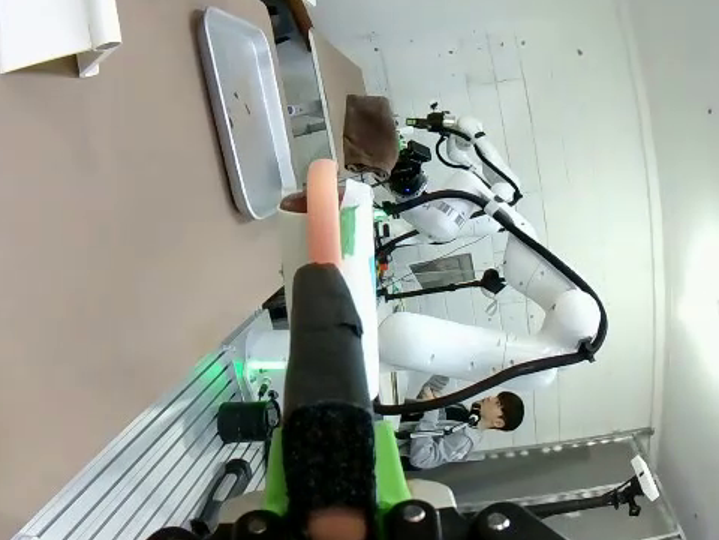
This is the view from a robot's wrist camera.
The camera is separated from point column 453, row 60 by 366.5 cm.
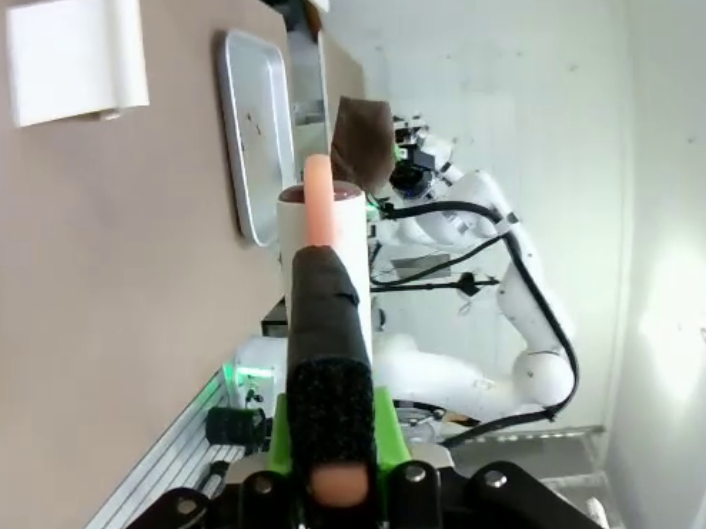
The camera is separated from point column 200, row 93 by 67.6 cm.
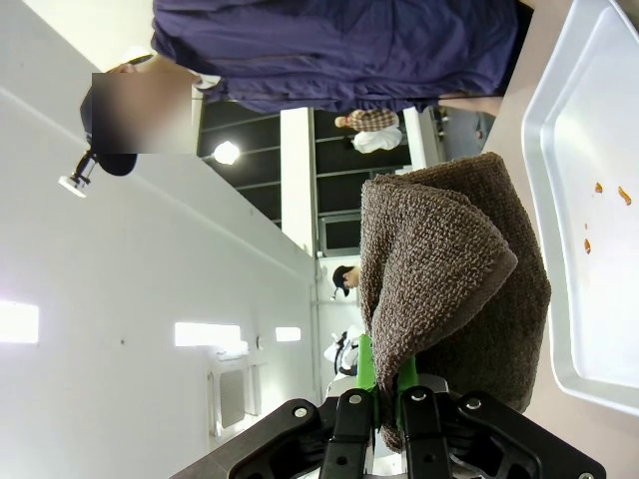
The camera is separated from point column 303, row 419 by 9.7 cm.
